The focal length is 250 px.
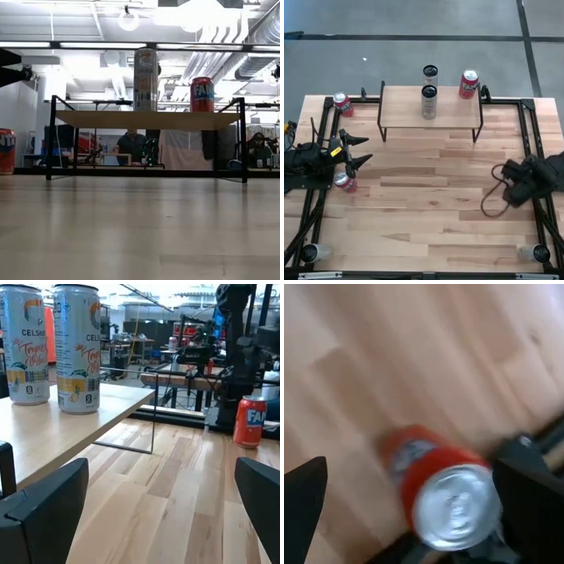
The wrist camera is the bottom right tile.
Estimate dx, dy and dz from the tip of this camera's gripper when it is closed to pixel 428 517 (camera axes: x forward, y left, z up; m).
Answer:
(0.037, -0.005, -0.036)

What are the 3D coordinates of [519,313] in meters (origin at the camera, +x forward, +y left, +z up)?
(0.284, -0.101, 0.119)

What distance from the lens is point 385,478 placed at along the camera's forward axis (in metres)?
0.27

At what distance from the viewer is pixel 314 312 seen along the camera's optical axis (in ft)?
0.73

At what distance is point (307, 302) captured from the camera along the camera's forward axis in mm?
221

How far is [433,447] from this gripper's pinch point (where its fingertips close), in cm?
5.8

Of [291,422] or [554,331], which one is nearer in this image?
[291,422]

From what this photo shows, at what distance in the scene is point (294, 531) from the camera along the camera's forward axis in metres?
0.07

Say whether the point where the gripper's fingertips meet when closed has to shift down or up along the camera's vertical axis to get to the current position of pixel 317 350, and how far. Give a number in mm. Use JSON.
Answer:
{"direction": "up", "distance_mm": 89}

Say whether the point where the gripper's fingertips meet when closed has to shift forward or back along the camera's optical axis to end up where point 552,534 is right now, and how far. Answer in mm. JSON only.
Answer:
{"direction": "back", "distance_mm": 31}

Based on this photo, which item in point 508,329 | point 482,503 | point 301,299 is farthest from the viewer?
point 508,329

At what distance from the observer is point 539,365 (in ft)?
0.98

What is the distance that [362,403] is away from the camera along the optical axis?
0.25m

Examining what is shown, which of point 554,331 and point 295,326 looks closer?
point 295,326

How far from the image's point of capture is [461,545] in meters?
0.16

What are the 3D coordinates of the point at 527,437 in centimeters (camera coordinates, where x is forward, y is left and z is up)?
(28.2, -10.9, -1.4)

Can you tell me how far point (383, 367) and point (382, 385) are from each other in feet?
0.06

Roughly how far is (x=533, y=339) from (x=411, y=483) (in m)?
0.23

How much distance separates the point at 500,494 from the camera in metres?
0.11

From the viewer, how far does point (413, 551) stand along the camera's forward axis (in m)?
0.28

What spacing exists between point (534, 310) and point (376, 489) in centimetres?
25.8

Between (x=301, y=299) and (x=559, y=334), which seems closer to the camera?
(x=301, y=299)

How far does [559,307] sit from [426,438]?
0.23 metres

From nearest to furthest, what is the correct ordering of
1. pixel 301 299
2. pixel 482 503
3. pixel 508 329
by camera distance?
pixel 482 503 → pixel 301 299 → pixel 508 329

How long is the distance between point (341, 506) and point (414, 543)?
0.09 m

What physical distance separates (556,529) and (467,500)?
0.08 meters

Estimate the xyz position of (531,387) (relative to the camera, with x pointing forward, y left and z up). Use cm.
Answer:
(30.2, -12.1, 4.1)
